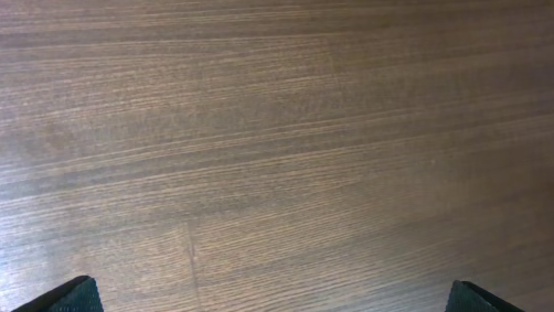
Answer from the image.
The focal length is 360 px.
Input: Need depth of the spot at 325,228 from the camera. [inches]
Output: 12.8 in
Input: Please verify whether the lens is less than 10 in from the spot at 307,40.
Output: no
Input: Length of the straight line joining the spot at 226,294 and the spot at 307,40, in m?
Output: 0.251 m
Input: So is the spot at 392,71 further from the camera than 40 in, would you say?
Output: no
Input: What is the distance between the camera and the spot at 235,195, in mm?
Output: 315 mm
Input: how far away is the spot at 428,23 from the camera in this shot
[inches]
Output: 15.4 in
